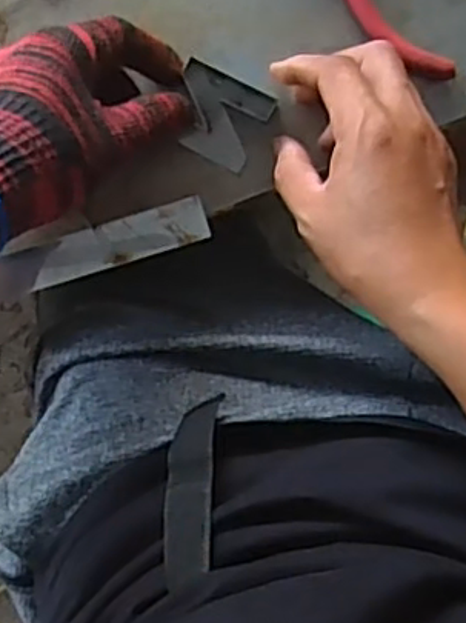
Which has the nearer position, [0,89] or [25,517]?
[0,89]

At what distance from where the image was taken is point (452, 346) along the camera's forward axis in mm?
403

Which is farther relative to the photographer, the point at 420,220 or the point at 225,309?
the point at 225,309

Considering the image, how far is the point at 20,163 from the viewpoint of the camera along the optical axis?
376mm

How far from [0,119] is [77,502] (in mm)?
212

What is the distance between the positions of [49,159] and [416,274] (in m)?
0.178

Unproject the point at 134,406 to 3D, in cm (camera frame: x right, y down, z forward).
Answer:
(-5.6, 5.4, 48.8)

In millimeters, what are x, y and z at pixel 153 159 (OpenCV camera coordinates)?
(-47, -90, 501)

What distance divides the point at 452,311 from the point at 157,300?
19.6cm

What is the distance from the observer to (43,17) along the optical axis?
1.579ft

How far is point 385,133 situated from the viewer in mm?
412

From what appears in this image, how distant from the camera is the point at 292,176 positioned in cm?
45.7

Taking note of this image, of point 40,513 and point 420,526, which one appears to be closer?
point 420,526

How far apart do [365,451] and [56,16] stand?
296 millimetres

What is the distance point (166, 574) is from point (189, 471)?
5.2cm

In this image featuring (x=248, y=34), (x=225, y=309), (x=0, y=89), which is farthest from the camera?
(x=225, y=309)

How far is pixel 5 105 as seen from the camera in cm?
38.9

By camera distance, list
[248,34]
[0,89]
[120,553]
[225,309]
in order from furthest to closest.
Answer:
[225,309], [248,34], [120,553], [0,89]

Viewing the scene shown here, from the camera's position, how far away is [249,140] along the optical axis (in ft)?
1.629

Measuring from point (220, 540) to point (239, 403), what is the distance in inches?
3.59

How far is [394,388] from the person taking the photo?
0.499 metres

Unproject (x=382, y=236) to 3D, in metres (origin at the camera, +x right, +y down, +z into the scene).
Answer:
(0.071, -0.036, 0.411)

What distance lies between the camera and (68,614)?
444 mm
